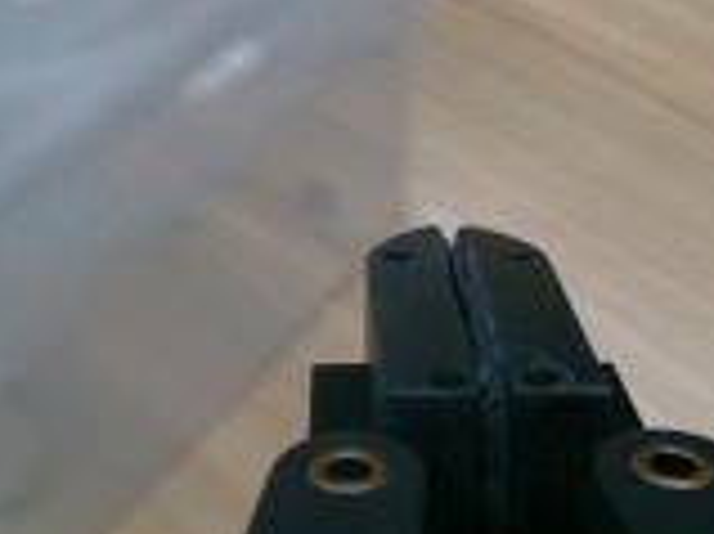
**Give me the depth of the point at [96, 356]. Answer in cm.**
The distance from the camera to the point at [96, 356] comes out to 19.4cm.

**Please report the distance between the lens and the point at [653, 91]. Answer in cm.**
From where the picture was taken, the point at [653, 91] is about 31.0cm away.

**Does the point at [581, 38] sit beyond the 10cm mark from the camera? Write 1 for yes and 0 for no.**
1

**What's the camera depth reading for the point at [343, 267]? Answer in cm.**
In camera coordinates, the point at [343, 267] has a depth of 27.1cm.

**Looking at this photo, what's the depth of the point at [271, 226]? Answer in cm.**
Measured from the camera, the point at [271, 226] is 22.2cm away.

**How far back from the point at [415, 486] is the point at [392, 302] along the optical axis? Answer in cm.**
Taking the point at [415, 486] as the reference, the point at [392, 302] is farther away by 2.6cm.

